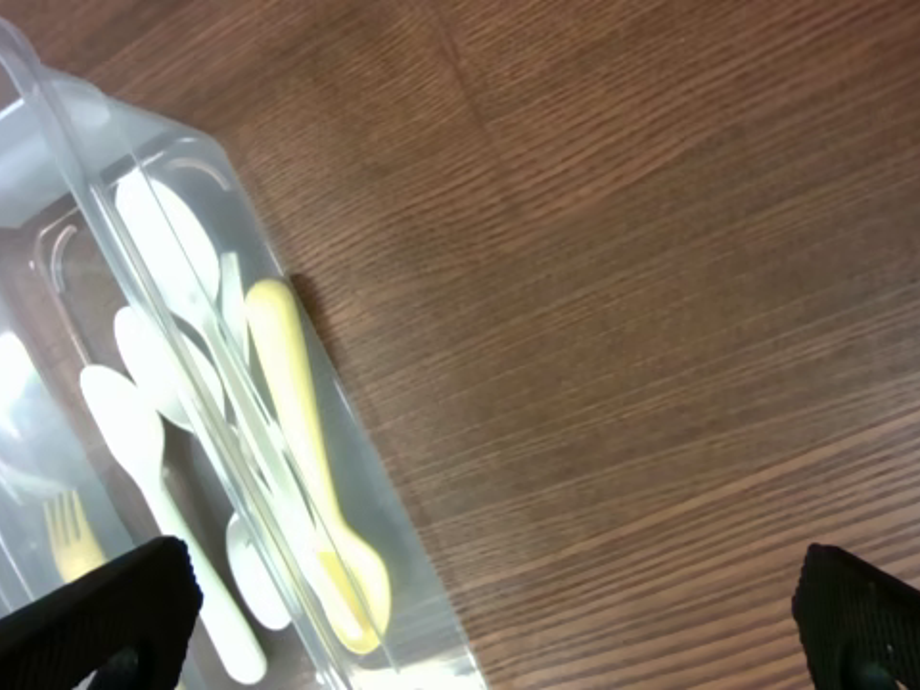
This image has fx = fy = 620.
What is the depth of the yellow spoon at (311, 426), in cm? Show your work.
True span ~ 15.7 cm
Edge pixels: (271, 280), (372, 648)
Apparent span = sqrt((372 - 271)**2 + (648 - 280)**2) = 382 px
Depth = focal length * true span / apparent span = 620 * 15.7 / 382 = 25.5 cm
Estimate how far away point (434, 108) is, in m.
0.240
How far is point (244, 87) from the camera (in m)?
0.253
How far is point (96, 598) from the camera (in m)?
0.072
